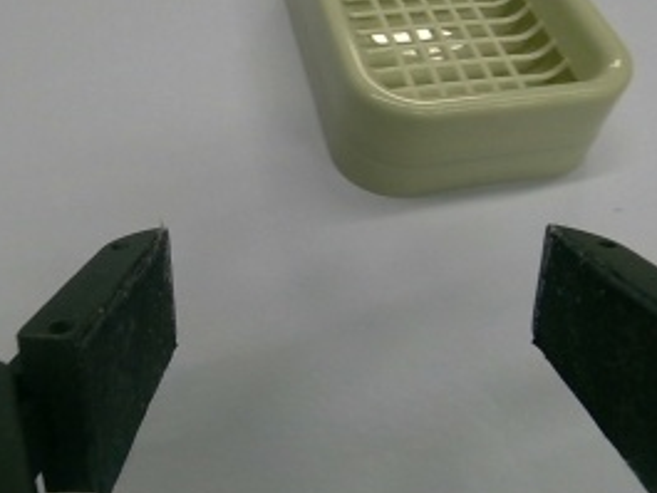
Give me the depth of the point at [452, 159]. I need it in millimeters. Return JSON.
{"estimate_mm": 154}
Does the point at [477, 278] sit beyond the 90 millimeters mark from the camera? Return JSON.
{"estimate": true}
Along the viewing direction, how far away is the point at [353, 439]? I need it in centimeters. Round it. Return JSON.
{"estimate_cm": 13}
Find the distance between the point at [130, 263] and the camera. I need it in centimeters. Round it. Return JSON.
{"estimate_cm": 8}
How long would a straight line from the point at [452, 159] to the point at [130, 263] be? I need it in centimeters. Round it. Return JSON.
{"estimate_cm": 10}
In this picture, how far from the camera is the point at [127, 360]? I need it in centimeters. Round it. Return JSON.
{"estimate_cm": 8}
